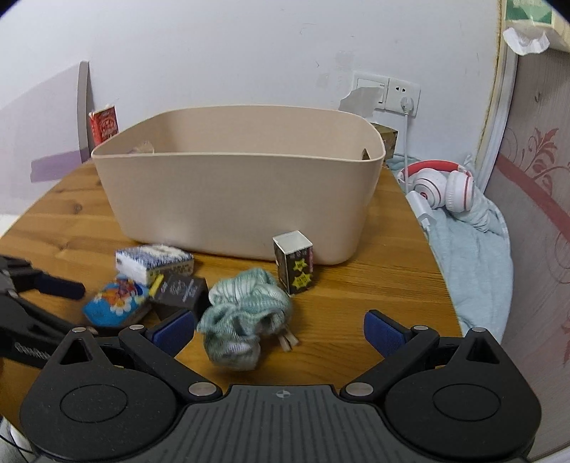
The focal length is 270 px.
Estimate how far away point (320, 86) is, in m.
0.559
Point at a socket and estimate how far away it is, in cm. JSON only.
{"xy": [398, 89], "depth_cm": 52.4}
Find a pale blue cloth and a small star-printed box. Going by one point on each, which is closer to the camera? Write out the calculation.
Pale blue cloth: pixel (470, 243), depth ≈ 43.3 cm
Small star-printed box: pixel (294, 249), depth ≈ 21.1 cm
Depths: 21.1 < 43.3
Answer: small star-printed box
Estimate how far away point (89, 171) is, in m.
0.479
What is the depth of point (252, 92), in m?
0.586
